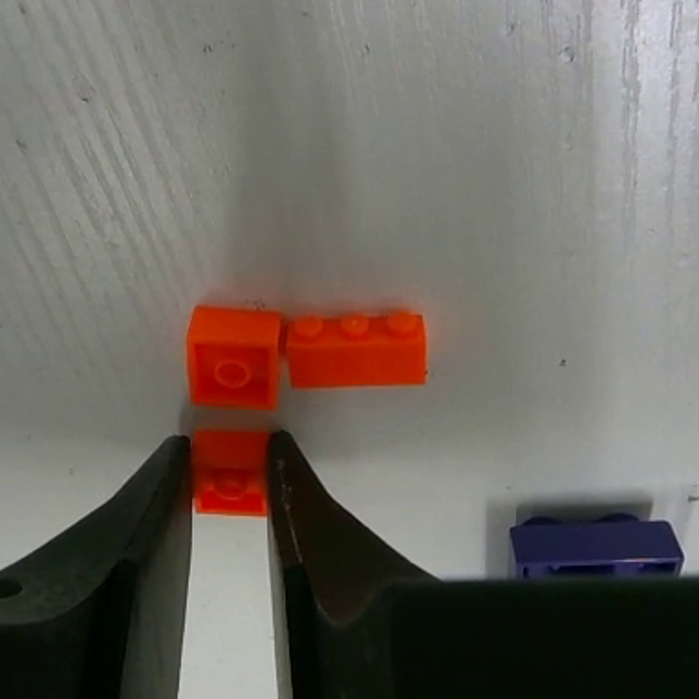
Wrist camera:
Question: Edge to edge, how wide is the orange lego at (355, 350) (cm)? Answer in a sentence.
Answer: For the orange lego at (355, 350), the width is 1.2 centimetres.

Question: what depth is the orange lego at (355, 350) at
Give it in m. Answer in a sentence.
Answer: The range from the camera to the orange lego at (355, 350) is 0.123 metres.

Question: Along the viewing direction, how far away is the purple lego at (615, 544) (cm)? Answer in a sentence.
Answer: Relative to the camera, the purple lego at (615, 544) sits at a depth of 14.2 centimetres.

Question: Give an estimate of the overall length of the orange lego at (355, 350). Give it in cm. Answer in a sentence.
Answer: Measured end to end, the orange lego at (355, 350) is approximately 2.3 centimetres.

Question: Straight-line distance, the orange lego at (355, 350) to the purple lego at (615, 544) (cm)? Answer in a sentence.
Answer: The vector from the orange lego at (355, 350) to the purple lego at (615, 544) has a length of 6.9 centimetres.

